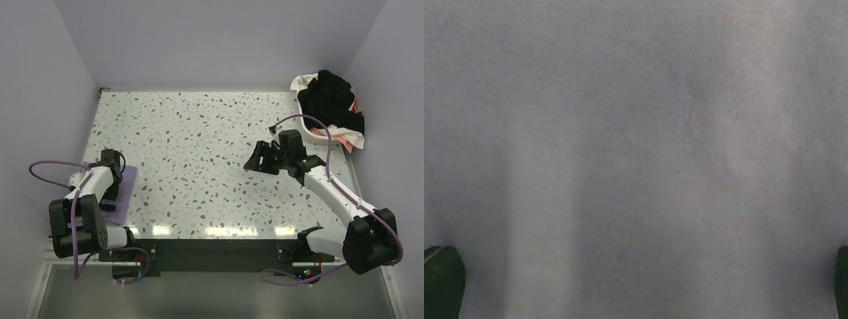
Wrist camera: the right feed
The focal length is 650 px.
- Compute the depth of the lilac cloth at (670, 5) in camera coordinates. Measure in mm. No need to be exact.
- Estimated at 140 mm.
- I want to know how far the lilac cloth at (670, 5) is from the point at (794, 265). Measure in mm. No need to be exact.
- Estimated: 66 mm.
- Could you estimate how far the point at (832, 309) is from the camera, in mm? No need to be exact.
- About 150 mm from the camera.
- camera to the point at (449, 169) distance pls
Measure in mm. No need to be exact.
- About 148 mm from the camera.
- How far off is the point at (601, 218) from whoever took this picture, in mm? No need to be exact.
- That's 147 mm.
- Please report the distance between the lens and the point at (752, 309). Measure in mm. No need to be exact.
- Its depth is about 150 mm.
